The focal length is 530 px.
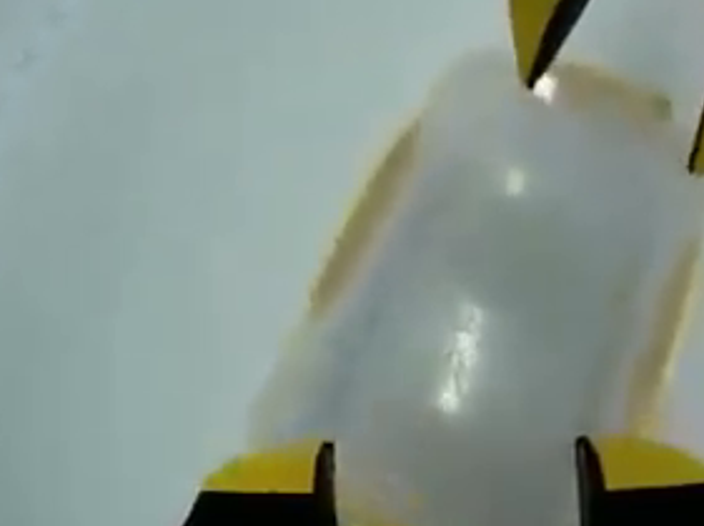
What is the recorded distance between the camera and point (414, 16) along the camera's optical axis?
0.29 metres

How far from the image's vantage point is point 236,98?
28.5 centimetres

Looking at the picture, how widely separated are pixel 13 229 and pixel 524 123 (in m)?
0.31

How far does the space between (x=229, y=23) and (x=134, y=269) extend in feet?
0.53

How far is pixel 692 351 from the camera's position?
0.21 m

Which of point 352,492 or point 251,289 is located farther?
point 251,289

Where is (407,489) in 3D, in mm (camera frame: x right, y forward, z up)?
(19, 209, -95)

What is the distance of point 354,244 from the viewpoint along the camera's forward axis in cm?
24.7

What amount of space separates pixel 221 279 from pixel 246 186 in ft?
0.16

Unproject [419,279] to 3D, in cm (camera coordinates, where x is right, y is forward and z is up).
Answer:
(3.0, 23.7, -0.7)

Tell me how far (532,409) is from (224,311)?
0.473ft

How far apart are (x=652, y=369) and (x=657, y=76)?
0.554ft

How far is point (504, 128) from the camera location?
0.839 ft

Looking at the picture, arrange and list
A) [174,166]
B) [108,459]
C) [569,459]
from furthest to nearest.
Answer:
[174,166] → [108,459] → [569,459]

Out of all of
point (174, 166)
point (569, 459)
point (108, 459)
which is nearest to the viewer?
point (569, 459)

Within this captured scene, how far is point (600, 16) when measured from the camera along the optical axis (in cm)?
27.3

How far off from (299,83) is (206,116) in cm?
5.6

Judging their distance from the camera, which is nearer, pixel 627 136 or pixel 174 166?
pixel 627 136

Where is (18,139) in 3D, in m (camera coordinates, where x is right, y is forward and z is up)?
(-0.231, 0.304, 0.073)

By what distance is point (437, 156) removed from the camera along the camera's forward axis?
0.26 metres

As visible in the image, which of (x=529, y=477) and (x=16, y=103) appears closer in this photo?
(x=529, y=477)

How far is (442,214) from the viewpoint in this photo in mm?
246

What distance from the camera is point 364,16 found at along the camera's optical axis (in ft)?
0.96
